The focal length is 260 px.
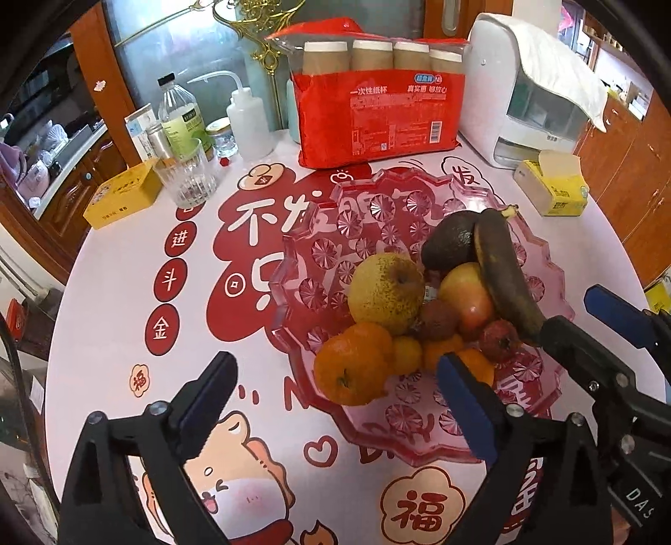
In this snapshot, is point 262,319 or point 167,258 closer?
point 262,319

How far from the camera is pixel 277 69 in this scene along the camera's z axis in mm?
356

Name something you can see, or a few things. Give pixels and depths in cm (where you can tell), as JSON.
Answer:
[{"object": "blackened banana", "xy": [503, 268], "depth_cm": 16.1}, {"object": "pink glass plate", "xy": [357, 235]}, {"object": "white appliance", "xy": [524, 92]}, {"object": "lychee", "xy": [436, 321], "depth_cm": 18.5}, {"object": "yellow tissue box", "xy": [554, 185]}, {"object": "apple", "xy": [466, 294], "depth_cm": 18.9}]

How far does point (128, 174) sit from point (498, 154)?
2.264 feet

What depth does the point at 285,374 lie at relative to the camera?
8.77 inches

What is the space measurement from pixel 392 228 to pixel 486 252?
11.6cm

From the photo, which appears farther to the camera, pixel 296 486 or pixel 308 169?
pixel 308 169

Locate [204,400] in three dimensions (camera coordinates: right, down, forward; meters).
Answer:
(-0.047, 0.042, 0.079)

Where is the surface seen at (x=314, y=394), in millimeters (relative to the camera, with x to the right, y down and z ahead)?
(-12, 68, 149)

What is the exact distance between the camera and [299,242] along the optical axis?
0.696 ft

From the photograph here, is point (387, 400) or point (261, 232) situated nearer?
point (387, 400)

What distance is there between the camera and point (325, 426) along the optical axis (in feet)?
0.651

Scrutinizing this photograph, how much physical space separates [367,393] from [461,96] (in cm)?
44.5

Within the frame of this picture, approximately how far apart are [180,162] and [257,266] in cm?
19.2

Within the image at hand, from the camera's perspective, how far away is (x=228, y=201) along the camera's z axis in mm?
342

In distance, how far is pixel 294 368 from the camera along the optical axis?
0.523 ft

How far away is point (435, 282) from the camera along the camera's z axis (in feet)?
0.848

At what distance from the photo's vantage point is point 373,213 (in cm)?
25.8
